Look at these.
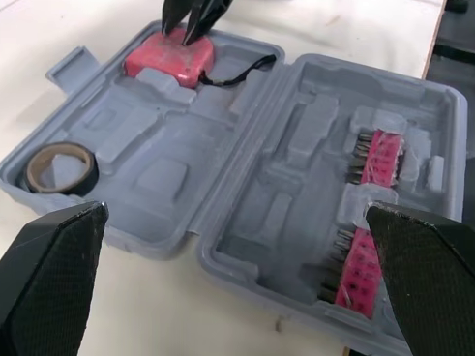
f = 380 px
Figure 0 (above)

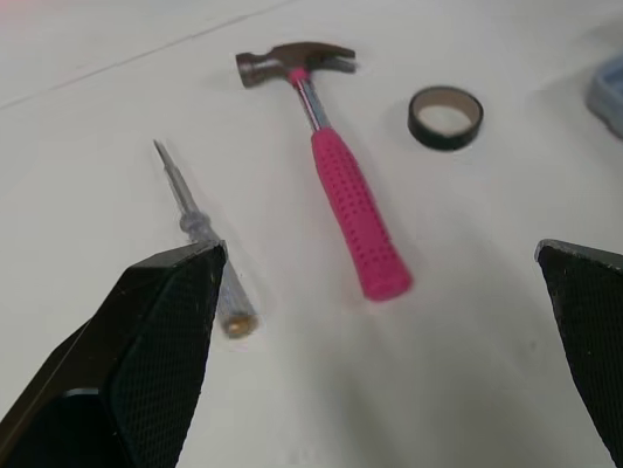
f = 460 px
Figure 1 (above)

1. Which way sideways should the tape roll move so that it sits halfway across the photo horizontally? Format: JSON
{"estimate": "left"}
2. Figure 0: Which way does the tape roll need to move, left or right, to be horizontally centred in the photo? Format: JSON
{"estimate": "right"}
